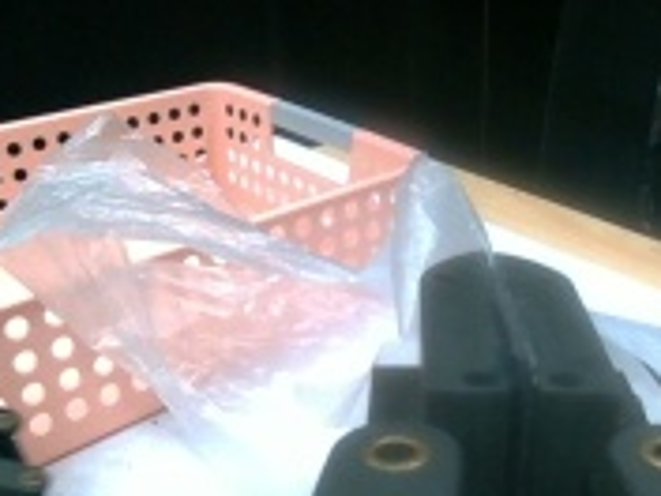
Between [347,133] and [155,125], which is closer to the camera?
[347,133]

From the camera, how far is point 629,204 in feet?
5.60

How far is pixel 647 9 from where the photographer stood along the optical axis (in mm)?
1521

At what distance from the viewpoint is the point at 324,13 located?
1380 millimetres

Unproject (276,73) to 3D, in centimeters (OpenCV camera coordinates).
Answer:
(-8.3, -28.2, 136.5)

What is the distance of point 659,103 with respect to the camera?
67.72 inches

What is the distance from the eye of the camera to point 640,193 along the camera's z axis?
1.73m

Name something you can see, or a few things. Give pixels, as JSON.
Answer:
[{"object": "clear plastic bag", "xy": [137, 253]}, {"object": "pink perforated basket", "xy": [5, 178]}]

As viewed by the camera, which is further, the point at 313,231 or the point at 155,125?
the point at 155,125

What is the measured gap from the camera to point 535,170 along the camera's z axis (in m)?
1.61

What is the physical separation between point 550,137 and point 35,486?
1.45 meters

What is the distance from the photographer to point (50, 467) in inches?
13.77

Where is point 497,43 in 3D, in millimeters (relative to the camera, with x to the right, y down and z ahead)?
(313, -378, 1513)

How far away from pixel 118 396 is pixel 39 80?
0.86m

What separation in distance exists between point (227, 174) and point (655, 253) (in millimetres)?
298

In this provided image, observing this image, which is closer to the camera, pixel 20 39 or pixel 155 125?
pixel 155 125

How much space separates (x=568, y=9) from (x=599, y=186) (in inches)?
14.90

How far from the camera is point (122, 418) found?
36.4cm
